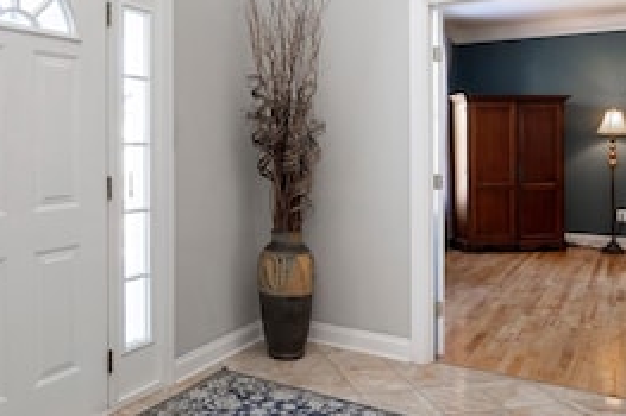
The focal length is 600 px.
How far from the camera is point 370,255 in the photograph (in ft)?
11.5

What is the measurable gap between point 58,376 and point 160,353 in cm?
59

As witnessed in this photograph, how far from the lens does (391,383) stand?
3.12 m

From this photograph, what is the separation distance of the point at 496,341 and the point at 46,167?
279 cm

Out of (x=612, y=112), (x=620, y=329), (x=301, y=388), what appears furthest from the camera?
(x=612, y=112)

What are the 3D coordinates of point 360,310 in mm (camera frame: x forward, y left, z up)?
(3578, -270, -578)

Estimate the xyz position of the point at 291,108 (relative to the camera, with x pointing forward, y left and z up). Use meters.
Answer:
(3.30, 0.12, 0.57)

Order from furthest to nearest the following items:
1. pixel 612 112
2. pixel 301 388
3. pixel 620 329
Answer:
pixel 612 112, pixel 620 329, pixel 301 388

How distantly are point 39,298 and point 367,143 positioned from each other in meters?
1.89

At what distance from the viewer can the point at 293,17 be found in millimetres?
3496

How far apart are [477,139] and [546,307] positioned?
2.70 meters

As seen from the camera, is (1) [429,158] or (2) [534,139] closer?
(1) [429,158]

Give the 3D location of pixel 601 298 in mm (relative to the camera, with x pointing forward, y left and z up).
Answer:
(4903, -2262, -686)

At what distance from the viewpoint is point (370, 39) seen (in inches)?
132

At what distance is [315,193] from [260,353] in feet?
3.21

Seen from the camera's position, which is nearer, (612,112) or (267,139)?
(267,139)

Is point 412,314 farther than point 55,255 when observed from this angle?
Yes

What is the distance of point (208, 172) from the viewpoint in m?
3.26

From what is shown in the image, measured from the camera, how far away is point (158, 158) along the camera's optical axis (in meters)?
2.92

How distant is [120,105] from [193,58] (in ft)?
1.94

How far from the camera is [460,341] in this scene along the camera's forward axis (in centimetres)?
380

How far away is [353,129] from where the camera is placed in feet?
11.4

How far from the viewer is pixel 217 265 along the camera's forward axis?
11.1 ft
